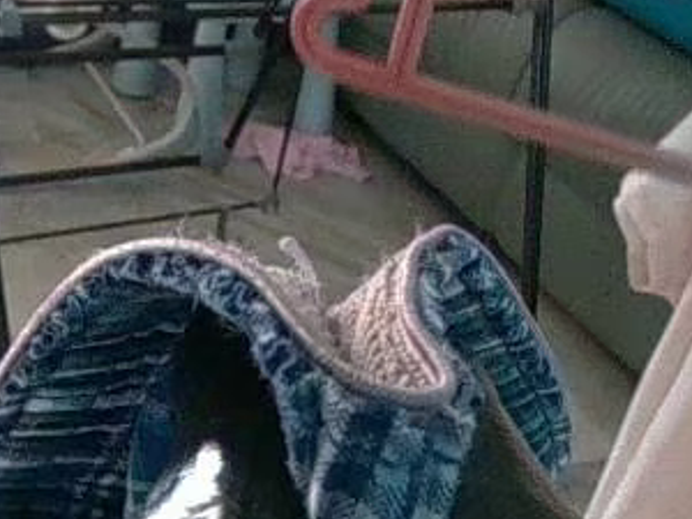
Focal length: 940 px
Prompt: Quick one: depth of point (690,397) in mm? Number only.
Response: 471

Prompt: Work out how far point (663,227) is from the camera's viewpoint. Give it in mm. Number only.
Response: 473

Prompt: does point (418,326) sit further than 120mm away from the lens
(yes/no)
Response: No

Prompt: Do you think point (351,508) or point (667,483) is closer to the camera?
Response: point (351,508)

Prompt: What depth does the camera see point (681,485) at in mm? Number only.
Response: 495

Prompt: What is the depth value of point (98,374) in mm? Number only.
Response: 93

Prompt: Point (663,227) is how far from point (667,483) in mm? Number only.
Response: 135

